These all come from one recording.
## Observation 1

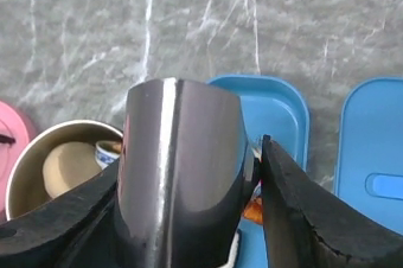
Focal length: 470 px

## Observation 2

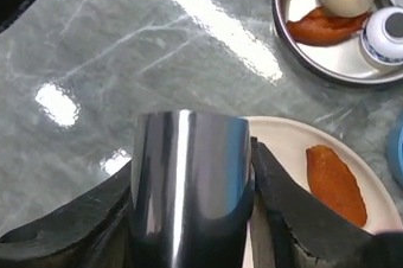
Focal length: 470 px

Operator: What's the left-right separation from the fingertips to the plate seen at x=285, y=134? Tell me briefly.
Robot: 51 mm right, roughly.
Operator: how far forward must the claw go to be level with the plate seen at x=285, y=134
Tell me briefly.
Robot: About 117 mm along the axis.
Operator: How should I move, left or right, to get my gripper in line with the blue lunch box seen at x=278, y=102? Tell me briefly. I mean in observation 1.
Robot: Easy: right.
